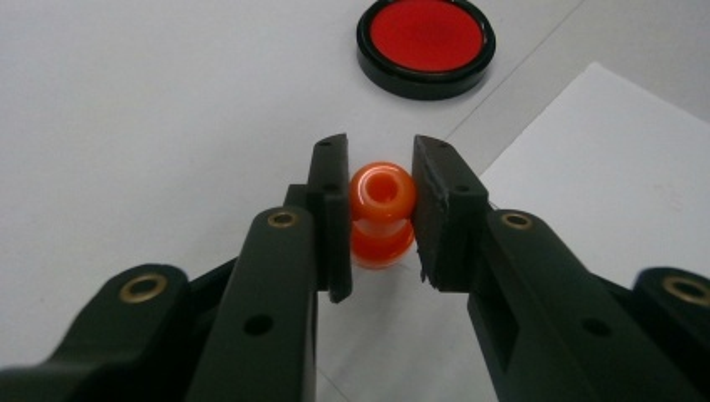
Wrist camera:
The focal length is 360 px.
Question: Give me the depth of the point at 389,201. (in mm)
Answer: Roughly 105mm from the viewpoint.

Question: Please report the distance between the lens and the point at 305,201. (in mm)
Answer: About 85mm from the camera.

Question: The point at 449,148 and the point at 153,133: which is further from the camera?
Answer: Looks like the point at 153,133.

